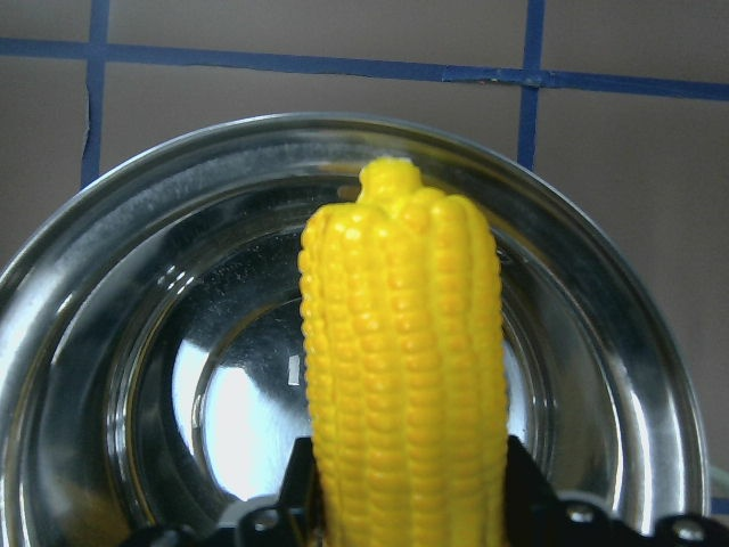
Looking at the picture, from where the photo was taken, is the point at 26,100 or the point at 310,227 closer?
the point at 310,227

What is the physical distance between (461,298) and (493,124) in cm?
20.1

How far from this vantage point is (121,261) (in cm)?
17.8

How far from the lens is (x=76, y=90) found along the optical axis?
291mm

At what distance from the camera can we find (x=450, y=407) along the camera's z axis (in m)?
0.124

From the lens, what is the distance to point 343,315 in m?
0.128

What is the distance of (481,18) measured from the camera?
298 millimetres

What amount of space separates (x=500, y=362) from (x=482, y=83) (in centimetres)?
21.2

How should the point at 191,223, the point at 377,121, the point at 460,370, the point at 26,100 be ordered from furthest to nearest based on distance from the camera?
the point at 26,100, the point at 191,223, the point at 377,121, the point at 460,370

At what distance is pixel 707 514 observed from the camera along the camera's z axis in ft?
0.546

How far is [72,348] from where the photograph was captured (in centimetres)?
18.5

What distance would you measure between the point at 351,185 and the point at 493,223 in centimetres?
4.9

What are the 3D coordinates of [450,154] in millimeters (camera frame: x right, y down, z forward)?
(26, -38, 165)

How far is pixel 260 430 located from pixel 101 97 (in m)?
0.201

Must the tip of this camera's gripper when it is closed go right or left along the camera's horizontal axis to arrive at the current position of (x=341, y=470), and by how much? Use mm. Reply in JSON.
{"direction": "left", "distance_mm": 18}

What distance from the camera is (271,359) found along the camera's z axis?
0.886 feet

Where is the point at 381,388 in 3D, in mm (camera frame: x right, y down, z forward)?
(4, 26, 124)

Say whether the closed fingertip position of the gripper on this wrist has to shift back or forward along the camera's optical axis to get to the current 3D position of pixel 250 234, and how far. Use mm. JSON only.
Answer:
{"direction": "forward", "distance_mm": 60}

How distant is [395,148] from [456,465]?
0.094m

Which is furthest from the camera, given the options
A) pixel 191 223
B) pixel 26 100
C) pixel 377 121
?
pixel 26 100

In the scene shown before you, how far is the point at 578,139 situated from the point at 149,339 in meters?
0.249

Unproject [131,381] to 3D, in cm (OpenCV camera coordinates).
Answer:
(-10.1, 4.6, 22.9)

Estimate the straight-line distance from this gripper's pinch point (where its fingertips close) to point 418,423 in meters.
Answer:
0.044

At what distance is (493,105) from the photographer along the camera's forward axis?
0.299 m

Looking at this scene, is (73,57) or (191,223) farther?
(73,57)

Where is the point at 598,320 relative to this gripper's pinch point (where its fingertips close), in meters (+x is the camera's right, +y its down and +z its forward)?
(0.066, -0.042, 0.018)

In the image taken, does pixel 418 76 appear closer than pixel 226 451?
No
